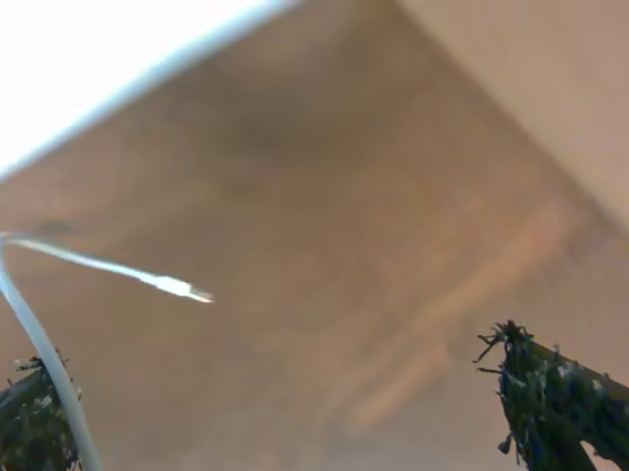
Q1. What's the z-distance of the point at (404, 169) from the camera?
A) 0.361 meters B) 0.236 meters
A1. A) 0.361 meters

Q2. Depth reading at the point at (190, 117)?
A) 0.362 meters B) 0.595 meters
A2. A) 0.362 meters

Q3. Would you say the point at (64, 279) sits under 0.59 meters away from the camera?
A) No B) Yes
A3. B) Yes

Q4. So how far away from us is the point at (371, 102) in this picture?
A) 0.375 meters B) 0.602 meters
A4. A) 0.375 meters

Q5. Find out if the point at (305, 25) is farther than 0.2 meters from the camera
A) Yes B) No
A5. A) Yes

